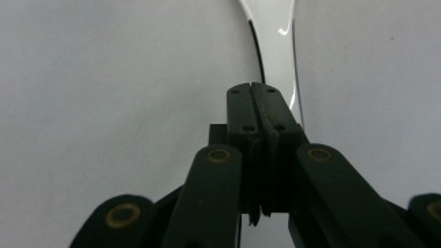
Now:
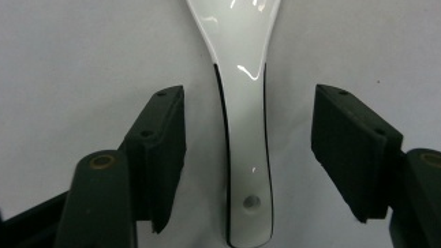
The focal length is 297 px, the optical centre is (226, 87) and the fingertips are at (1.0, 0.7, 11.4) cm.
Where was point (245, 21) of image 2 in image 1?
out of view
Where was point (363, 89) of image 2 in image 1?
[378, 45]
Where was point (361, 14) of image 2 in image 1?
out of view
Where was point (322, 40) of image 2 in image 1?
[341, 1]
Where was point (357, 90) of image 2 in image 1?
[372, 46]
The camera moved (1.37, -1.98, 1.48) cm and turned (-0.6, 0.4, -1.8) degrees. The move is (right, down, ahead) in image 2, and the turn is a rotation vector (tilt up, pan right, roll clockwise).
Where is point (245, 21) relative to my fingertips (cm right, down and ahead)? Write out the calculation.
Match in image 1: out of view, so can't triangulate
Estimated depth ≈ 12.0 cm
Right of the camera = (x - centre x) * depth / focal length = (245 - 226) * 12.0 / 297 = 0.8 cm
Down from the camera = (y - centre y) * depth / focal length = (21 - 87) * 12.0 / 297 = -2.7 cm
Offset = (right, down, depth) - fingertips = (0.8, -2.7, 12.0) - (1.0, 0.7, 11.4) = (-0.2, -3.4, 0.6) cm
Between the fingers? no
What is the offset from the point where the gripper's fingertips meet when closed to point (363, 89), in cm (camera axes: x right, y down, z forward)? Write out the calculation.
Match in image 1: (378, 45)
Lens distortion: small
Without the rotation = (378, 45) rotated by (0.6, -0.4, 1.8) degrees = (377, 47)
Shift in y = 47 - 89 = -42 px
Pixels from centre = 47 - 87 = -40 px
Depth = (focal length * move down - pixels from centre * move ahead) / shift = (297 * (-1.98) - (-40) * 1.48) / (-42) = (-588.06 - (-59.2)) / (-42) = -528.86 / (-42) = 12.6 cm
Right of the camera = (x - centre x) * depth / focal length = (363 - 226) * 12.6 / 297 = 5.8 cm
Down from the camera = (y - centre y) * depth / focal length = (89 - 87) * 12.6 / 297 = 0.1 cm
Offset = (right, down, depth) - fingertips = (5.8, 0.1, 12.6) - (1.0, 0.7, 11.4) = (4.8, -0.6, 1.2) cm
Between the fingers? maybe
